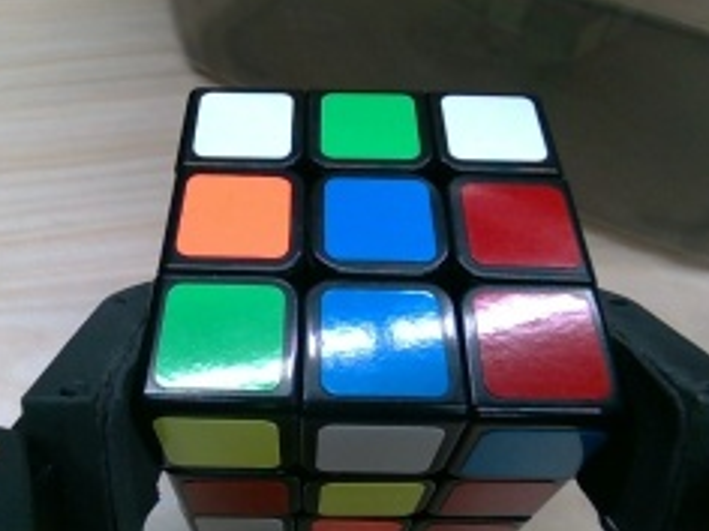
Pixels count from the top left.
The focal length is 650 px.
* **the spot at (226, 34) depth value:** 20 centimeters
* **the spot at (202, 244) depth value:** 8 centimeters
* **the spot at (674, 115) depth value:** 15 centimeters
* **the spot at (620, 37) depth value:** 14 centimeters
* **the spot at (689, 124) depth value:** 15 centimeters
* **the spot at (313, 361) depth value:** 7 centimeters
